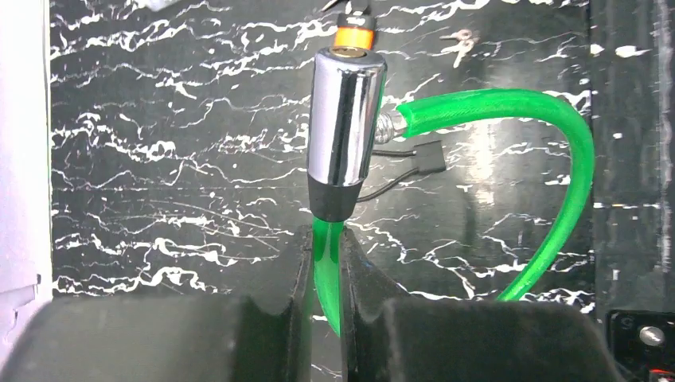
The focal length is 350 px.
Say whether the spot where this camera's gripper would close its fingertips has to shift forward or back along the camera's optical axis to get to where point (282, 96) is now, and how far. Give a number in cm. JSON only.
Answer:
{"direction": "forward", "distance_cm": 17.0}

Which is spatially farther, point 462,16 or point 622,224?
point 622,224

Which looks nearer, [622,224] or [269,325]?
[269,325]

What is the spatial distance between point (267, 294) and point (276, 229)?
0.261m

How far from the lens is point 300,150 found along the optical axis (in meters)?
0.326

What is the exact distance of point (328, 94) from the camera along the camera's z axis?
0.099 m

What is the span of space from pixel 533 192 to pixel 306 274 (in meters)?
0.308

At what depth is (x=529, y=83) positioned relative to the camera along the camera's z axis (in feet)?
1.042

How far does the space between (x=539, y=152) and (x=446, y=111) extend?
0.246 m

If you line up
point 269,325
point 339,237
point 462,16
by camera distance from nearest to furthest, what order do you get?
point 269,325
point 339,237
point 462,16

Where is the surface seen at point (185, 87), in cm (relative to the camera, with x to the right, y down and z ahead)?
(-13.6, -9.9, 31.8)

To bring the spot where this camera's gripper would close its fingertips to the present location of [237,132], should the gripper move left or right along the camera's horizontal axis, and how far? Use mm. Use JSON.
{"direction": "left", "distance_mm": 86}

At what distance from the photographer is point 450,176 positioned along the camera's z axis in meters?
0.328

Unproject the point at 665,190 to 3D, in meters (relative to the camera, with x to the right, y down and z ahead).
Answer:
(0.325, -0.004, 0.331)

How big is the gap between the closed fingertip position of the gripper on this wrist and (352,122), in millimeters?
62

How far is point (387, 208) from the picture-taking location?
13.07 inches

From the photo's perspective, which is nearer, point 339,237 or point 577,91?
point 339,237

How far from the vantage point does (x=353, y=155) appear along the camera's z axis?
10.9cm

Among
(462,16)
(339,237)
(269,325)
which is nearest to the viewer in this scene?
(269,325)

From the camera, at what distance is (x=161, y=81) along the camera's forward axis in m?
0.318

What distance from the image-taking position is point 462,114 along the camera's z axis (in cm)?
13.7

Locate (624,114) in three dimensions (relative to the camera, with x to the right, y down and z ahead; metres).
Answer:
(0.277, -0.076, 0.321)

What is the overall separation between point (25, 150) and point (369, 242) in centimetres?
34.2

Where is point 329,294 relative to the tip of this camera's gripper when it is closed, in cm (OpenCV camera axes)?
(0.2, 2.7, 0.5)

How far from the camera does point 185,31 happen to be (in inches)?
12.29

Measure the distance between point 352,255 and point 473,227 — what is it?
0.263 metres

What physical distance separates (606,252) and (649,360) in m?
0.130
